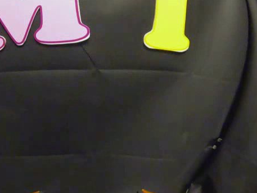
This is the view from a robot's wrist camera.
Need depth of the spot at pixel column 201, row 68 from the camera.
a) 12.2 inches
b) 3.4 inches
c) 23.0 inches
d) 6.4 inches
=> c
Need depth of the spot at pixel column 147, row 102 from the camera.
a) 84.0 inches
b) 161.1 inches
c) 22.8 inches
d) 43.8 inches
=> c
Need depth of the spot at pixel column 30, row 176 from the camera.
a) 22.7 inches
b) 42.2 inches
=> a
